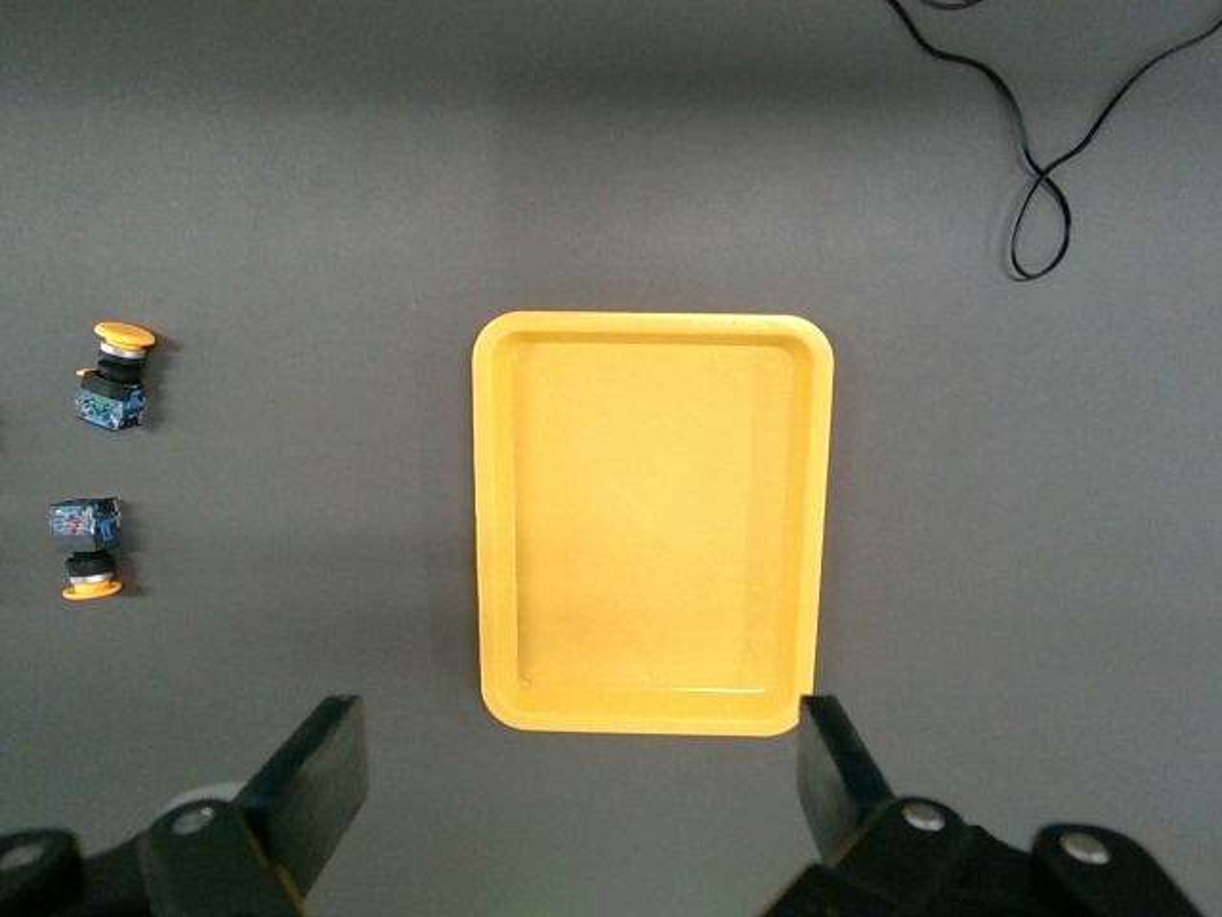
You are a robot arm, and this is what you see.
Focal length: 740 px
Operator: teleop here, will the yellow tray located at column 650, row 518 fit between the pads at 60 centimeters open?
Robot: Yep
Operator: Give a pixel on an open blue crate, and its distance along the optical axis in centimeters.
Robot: Can't see any open blue crate
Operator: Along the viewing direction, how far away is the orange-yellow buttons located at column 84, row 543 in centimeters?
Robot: 61.2 centimeters
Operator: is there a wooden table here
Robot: Nope
